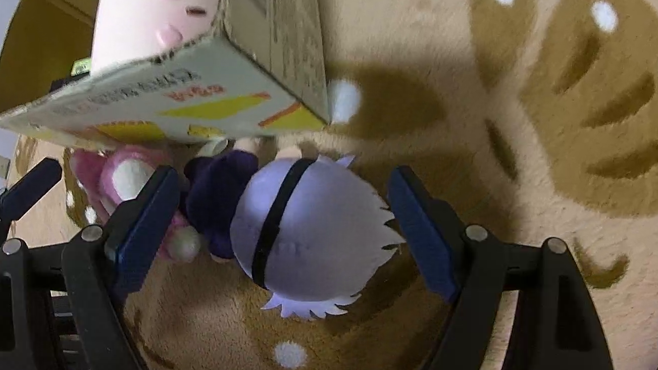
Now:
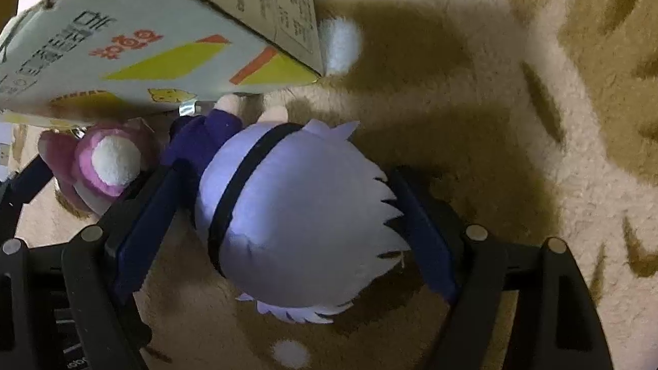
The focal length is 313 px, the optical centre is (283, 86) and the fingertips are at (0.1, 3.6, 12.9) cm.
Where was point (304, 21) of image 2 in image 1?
[318, 82]
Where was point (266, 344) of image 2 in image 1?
[270, 348]
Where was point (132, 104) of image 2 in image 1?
[168, 135]
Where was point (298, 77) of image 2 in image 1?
[310, 125]
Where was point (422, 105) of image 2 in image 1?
[406, 148]
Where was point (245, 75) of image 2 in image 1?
[271, 121]
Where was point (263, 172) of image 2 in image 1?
[301, 192]
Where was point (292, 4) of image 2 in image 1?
[311, 69]
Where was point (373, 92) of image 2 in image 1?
[367, 138]
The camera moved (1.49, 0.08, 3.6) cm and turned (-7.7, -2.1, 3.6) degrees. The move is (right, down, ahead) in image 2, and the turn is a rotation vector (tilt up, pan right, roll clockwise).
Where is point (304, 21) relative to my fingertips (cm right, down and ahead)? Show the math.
In image 1: (318, 82)
Lens distortion: small
Without the rotation = (318, 82) rotated by (7.7, 2.1, -3.6) degrees = (328, 37)
Shift in x = 328 − 304 = 24 px
Pixels from centre = 328 − 283 = 45 px
Depth = (focal length × move right − pixels from centre × move ahead) ÷ shift = (313 × 1.49 − 45 × 3.6) ÷ 24 = (466.37 − 162) ÷ 24 = 304.37 ÷ 24 = 12.7 cm
Right of the camera = (x − centre x) × depth ÷ focal length = (304 − 283) × 12.7 ÷ 313 = 0.9 cm
Down from the camera = (y − centre y) × depth ÷ focal length = (21 − 86) × 12.7 ÷ 313 = -2.6 cm
Offset = (right, down, depth) − fingertips = (0.9, -2.6, 12.7) − (0.1, 3.6, 12.9) = (0.8, -6.2, -0.2) cm
Between the fingers? no
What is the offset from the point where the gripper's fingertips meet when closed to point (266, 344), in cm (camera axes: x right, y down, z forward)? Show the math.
In image 1: (270, 348)
Lens distortion: too large to triangulate
Depth ≈ 11.7 cm
Right of the camera ≈ -0.9 cm
Down from the camera ≈ 13.0 cm
Offset = (right, down, depth) − fingertips = (-0.9, 13.0, 11.7) − (0.1, 3.6, 12.9) = (-1.0, 9.4, -1.2) cm
Between the fingers? no
